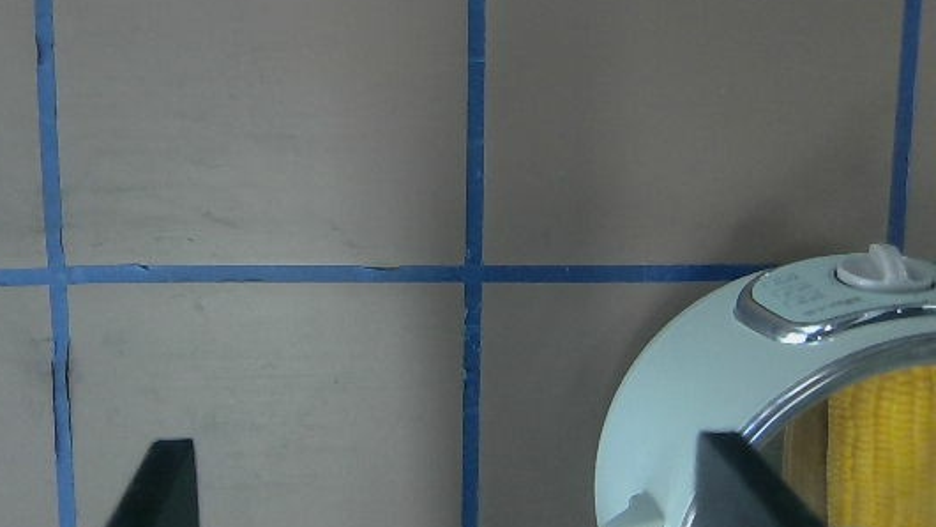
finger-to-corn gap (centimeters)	32.0
